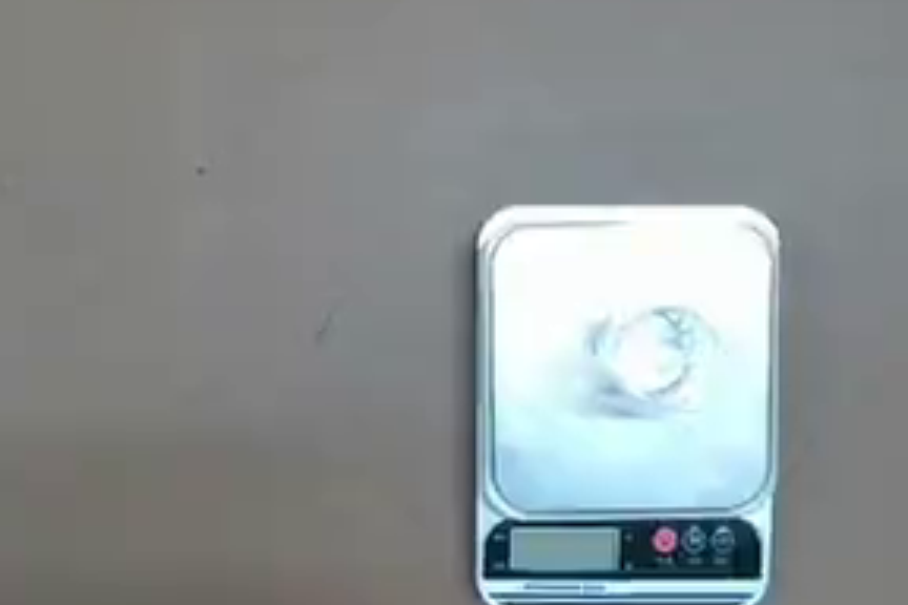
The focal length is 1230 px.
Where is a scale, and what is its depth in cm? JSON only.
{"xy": [625, 319], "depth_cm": 58.5}
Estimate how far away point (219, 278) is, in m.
0.617
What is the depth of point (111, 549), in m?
0.631
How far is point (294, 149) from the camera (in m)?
0.610
